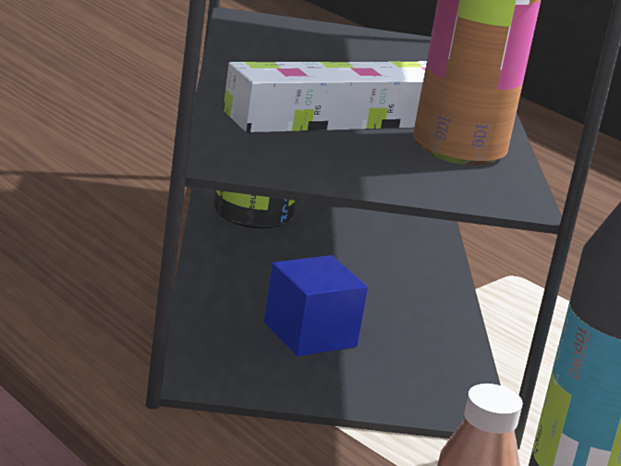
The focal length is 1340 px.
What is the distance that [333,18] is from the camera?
6.304ft

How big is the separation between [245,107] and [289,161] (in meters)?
0.062

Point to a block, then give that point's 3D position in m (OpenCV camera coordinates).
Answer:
[315, 305], at (0.004, 0.054, 1.003)

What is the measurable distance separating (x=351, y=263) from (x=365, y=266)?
0.041 ft

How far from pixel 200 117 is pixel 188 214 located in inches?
10.27

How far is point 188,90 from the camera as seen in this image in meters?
0.839

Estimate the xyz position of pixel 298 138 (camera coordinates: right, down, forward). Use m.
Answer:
(-0.009, -0.068, 0.963)

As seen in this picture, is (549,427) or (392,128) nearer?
(549,427)

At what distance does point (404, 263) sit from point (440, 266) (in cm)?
3.3

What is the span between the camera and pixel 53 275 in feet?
3.593

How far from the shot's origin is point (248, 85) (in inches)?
37.33

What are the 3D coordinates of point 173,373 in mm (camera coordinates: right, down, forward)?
(-99, 101, 971)

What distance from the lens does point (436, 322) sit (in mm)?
1101

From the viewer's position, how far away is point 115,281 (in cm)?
110.0

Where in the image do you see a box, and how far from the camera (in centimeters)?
(322, 95), 97.1 centimeters

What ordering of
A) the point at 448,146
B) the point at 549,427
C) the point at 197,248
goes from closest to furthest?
1. the point at 549,427
2. the point at 448,146
3. the point at 197,248

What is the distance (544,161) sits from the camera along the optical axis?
4.948ft

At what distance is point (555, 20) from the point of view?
1651mm
